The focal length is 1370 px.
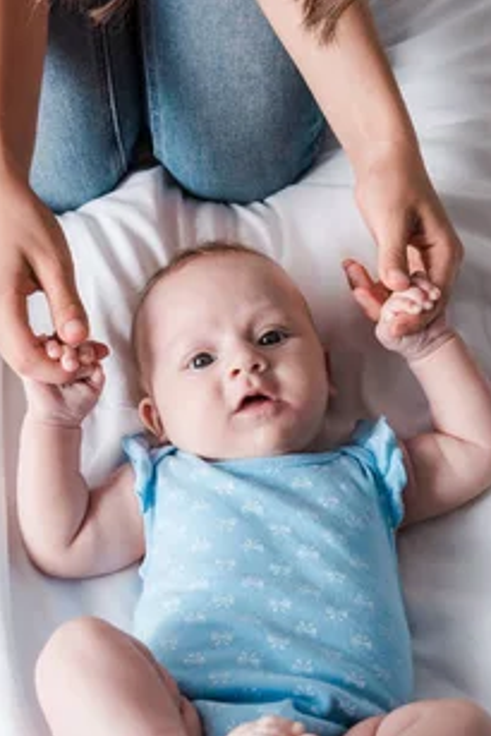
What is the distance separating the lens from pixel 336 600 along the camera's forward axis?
1063 millimetres

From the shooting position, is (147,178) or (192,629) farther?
(147,178)

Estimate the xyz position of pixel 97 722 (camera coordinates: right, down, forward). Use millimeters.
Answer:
(-102, 243, 935)

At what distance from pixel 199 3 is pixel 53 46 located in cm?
15

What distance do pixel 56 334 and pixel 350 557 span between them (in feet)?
0.97

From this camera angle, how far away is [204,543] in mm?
1096

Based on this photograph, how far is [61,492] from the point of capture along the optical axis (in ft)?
3.65

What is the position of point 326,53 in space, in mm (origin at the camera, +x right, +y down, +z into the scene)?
(75, -290, 1272)

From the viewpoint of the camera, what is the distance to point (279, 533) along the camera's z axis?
111 centimetres

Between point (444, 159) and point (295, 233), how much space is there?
0.17 m

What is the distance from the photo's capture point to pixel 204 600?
3.48 ft

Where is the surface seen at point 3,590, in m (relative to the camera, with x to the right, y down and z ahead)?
(-0.19, 0.17, 1.07)

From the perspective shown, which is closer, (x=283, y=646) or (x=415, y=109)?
(x=283, y=646)

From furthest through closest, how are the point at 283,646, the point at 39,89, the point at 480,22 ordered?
the point at 480,22 → the point at 39,89 → the point at 283,646

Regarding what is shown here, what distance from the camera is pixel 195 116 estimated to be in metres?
1.40

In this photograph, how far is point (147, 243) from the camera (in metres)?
1.34

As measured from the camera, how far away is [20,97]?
1214 millimetres

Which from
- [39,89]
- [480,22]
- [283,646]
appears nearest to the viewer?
[283,646]

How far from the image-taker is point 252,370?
1158 millimetres

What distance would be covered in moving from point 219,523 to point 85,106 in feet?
1.61

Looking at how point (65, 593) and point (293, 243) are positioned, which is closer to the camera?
point (65, 593)

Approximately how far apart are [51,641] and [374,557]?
0.27m

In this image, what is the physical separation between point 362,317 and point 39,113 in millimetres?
385
